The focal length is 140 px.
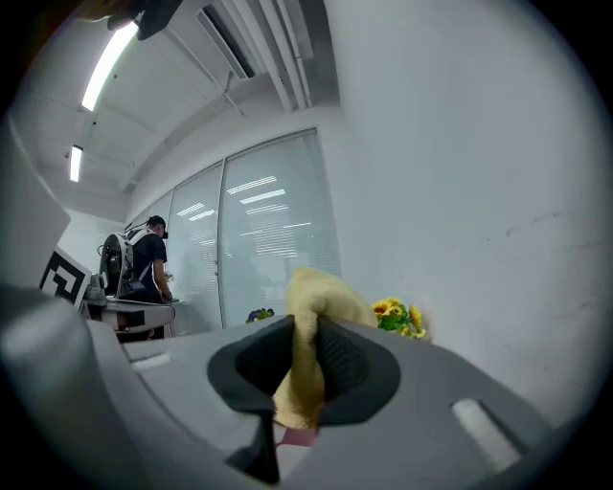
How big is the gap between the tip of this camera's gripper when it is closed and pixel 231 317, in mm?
1367

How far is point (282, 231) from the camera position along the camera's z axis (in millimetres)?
1114

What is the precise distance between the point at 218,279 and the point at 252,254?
0.444 m

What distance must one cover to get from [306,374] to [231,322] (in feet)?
4.534

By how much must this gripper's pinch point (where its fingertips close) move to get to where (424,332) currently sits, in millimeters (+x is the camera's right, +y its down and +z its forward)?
(339, 198, 199)

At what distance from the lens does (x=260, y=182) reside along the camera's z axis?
1240 millimetres

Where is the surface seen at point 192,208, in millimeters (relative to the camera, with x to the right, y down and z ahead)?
(-1392, -439, 1439)

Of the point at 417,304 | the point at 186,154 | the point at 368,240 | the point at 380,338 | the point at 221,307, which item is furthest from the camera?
the point at 186,154

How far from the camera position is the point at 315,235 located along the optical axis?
1.045 m

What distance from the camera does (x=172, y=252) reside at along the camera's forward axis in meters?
1.442

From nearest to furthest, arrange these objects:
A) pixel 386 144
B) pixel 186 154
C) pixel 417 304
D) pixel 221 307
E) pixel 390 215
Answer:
pixel 417 304, pixel 386 144, pixel 390 215, pixel 221 307, pixel 186 154

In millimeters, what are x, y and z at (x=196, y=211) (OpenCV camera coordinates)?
(-1279, -387, 1405)

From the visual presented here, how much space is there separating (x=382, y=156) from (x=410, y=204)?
293 mm

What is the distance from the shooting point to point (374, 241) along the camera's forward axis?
0.920 meters

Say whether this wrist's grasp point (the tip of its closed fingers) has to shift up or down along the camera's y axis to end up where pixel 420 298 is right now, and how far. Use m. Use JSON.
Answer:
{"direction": "down", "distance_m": 0.123}

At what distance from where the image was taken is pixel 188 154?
1654mm

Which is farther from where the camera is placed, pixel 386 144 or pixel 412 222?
pixel 386 144

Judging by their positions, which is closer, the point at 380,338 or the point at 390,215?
the point at 380,338

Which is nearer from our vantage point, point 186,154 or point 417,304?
point 417,304

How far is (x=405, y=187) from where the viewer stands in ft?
1.375

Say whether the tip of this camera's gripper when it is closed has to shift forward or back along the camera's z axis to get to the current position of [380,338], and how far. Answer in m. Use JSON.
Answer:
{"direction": "back", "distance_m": 0.043}

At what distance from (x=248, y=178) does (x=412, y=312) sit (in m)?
1.544

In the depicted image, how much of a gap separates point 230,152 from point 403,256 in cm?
190.6

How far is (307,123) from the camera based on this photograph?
1201 millimetres

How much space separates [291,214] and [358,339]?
109.7 centimetres

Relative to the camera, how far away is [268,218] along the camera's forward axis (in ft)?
3.805

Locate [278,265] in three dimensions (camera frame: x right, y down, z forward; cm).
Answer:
(-22.6, 16.1, 108.2)
